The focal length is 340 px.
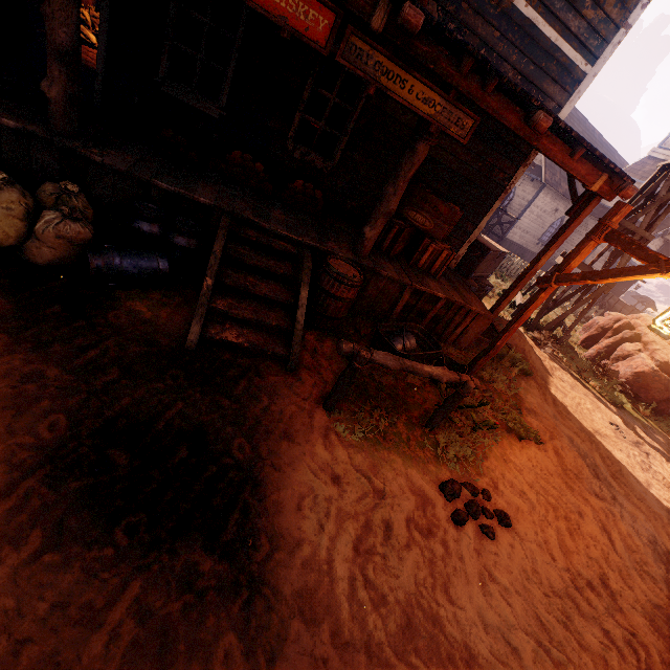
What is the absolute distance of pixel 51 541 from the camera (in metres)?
2.01

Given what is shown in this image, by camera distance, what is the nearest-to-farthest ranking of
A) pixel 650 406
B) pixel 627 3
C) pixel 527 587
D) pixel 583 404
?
1. pixel 527 587
2. pixel 627 3
3. pixel 583 404
4. pixel 650 406

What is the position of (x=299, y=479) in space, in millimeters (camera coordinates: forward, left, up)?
(3078, 322, -1332)

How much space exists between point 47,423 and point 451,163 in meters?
7.10

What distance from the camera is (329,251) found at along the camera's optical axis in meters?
5.04

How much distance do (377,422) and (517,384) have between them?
14.8ft

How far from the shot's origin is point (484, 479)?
4230 mm

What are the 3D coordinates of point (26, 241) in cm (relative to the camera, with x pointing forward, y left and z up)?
(353, 324, 99)

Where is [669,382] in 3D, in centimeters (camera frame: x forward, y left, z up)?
(956, -955, -136)

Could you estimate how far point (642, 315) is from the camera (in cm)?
1165

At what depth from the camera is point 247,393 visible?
3570 mm

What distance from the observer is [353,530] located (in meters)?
2.89

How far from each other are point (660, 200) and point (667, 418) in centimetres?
634

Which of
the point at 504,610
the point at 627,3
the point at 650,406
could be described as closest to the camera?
the point at 504,610

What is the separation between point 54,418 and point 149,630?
1.61m

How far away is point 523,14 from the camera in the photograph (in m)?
5.21

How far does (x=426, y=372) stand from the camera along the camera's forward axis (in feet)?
12.7

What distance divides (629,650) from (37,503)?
5317 mm

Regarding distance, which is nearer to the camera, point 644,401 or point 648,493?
point 648,493

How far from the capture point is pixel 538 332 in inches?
398

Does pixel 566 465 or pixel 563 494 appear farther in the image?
pixel 566 465

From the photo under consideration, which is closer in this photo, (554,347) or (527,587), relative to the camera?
(527,587)

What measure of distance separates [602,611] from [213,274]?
5.53 metres
